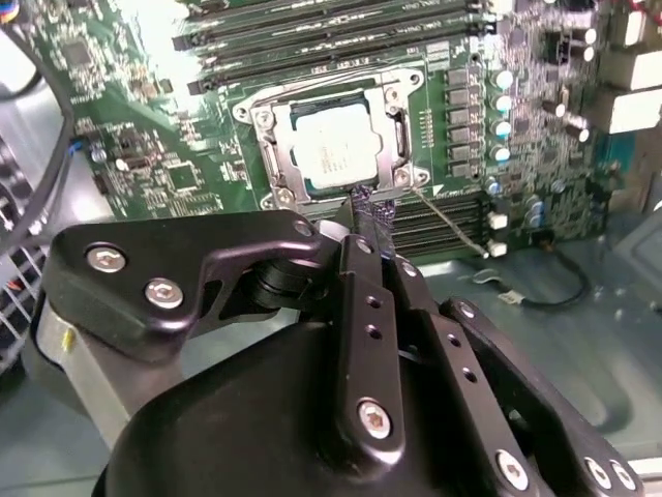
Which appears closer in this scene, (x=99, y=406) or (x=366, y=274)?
(x=99, y=406)

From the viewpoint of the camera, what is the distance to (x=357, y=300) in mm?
89

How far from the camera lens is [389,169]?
0.232 metres

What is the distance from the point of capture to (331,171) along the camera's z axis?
0.232 meters

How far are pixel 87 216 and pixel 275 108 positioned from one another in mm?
153

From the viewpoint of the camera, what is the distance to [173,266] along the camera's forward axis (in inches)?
3.05

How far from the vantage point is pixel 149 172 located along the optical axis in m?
0.240

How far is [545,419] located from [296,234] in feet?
0.236

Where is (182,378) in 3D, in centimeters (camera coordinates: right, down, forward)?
(-2.6, 2.3, 7.1)

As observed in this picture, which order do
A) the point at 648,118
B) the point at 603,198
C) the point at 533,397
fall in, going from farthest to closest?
the point at 603,198 > the point at 648,118 > the point at 533,397

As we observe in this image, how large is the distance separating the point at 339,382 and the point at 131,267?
1.63 inches

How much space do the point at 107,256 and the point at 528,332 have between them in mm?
207

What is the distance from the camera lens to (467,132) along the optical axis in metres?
0.224

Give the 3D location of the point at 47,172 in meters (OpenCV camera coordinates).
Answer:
(-0.137, -0.036, 0.197)

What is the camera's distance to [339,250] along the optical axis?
0.121 metres

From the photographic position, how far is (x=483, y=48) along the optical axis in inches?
8.16

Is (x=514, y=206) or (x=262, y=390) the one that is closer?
(x=262, y=390)
